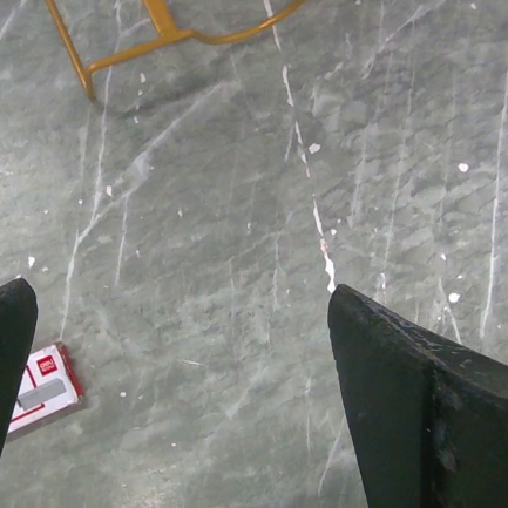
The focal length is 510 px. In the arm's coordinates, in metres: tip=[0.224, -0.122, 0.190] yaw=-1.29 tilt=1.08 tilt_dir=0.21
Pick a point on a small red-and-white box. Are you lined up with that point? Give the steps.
Small red-and-white box: at (48, 393)
Going straight down, the gripper lands at: (153, 308)
Error right in the picture ≈ -0.060 m
Error up in the picture ≈ -0.050 m
Picture right, in the arm's axes = (cos(yaw), sin(yaw)) = (cos(-1.29), sin(-1.29)) = (0.277, -0.961)
Picture up, in the arm's axes = (-sin(yaw), cos(yaw)) = (0.961, 0.277)
Move = error right * picture right + error up * picture up = -0.060 * (0.277, -0.961) + (-0.050) * (0.961, 0.277) = (-0.065, 0.044) m
Goal = tip + move = (0.224, -0.122) + (-0.065, 0.044) = (0.159, -0.078) m
Distance to move = sqrt((-0.065)^2 + 0.044^2) = 0.078 m
Lined up (within 0.02 m)? 0.078 >= 0.02, so no
